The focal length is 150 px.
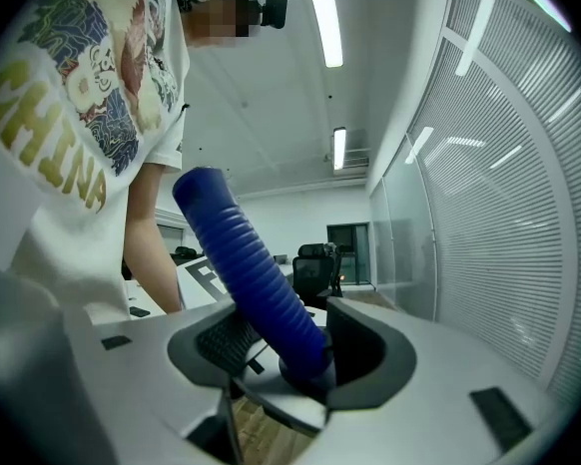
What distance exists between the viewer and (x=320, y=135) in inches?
121.34

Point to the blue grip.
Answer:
[251,269]

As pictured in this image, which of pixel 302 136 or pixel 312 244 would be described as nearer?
pixel 312 244

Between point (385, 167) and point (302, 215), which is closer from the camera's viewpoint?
point (385, 167)

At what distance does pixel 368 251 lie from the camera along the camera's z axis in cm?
412.0

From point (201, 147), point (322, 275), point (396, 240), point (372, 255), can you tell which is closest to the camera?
point (322, 275)

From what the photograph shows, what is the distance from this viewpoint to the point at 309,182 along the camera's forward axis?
4248 mm

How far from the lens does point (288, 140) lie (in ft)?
10.642

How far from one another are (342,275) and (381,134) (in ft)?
12.326

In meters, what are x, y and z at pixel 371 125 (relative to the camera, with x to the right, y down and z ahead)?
(1.824, -2.373, 2.665)

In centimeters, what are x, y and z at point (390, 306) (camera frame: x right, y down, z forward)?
(185.3, 139.6, 235.6)

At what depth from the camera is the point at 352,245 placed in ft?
13.964

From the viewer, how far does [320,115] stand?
2514 mm

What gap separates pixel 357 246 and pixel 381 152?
8.637 ft

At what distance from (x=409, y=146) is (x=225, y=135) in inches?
141.38

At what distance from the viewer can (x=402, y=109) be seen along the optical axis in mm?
1424

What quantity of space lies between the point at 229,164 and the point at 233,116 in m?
1.828

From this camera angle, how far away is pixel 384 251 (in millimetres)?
2933
